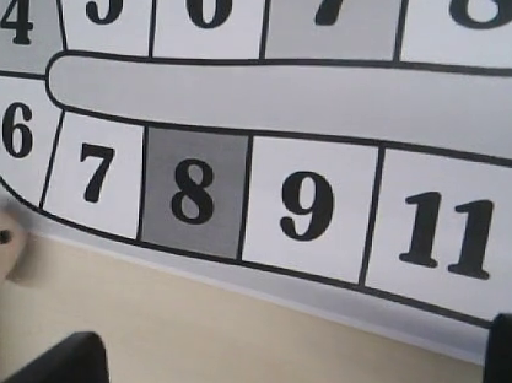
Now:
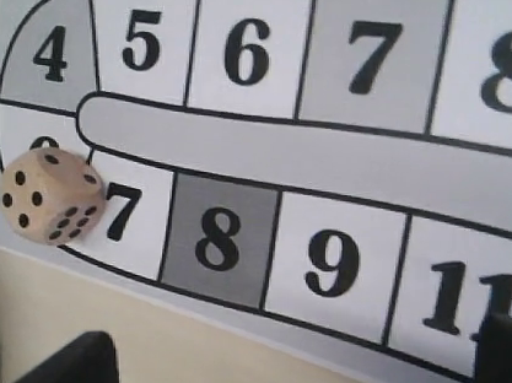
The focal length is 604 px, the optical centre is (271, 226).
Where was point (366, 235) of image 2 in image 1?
[339, 173]
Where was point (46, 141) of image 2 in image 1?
[18, 108]
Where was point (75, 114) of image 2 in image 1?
[44, 77]
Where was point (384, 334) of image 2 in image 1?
[362, 273]
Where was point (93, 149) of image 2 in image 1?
[64, 110]
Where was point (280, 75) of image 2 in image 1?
[244, 13]
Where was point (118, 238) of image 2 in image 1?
[95, 200]
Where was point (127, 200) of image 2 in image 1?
[100, 160]
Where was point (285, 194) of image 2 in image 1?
[256, 139]
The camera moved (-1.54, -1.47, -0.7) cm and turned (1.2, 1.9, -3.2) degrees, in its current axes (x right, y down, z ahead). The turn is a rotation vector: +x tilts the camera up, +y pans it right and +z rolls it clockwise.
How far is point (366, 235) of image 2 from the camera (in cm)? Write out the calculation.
Same point in image 1: (339, 173)
Lens distortion: small
Corrected for the turn = (339, 173) rotated by (-1.2, -1.9, 3.2) degrees = (321, 189)
Disparity in y = 189 - 235 = -46 px
Pixels from centre = 189 - 226 = -37 px
Depth = (focal length · move down - pixels from centre · move ahead) / disparity = (604 · (-1.47) - (-37) · (-0.7)) / (-46) = (-887.88 - 25.9) / (-46) = -913.78 / (-46) = 19.9 cm
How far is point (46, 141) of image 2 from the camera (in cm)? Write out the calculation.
Same point in image 1: (18, 108)
Lens distortion: small
Corrected for the turn = (18, 108) rotated by (-1.2, -1.9, 3.2) degrees = (2, 105)
Disparity in x = 2 - 46 = -44 px
Pixels from centre = 2 - 271 = -269 px
Depth = (focal length · move right - pixels from centre · move ahead) / disparity = (604 · (-1.54) - (-269) · (-0.7)) / (-44) = (-930.16 - 188.3) / (-44) = -1118.46 / (-44) = 25.4 cm
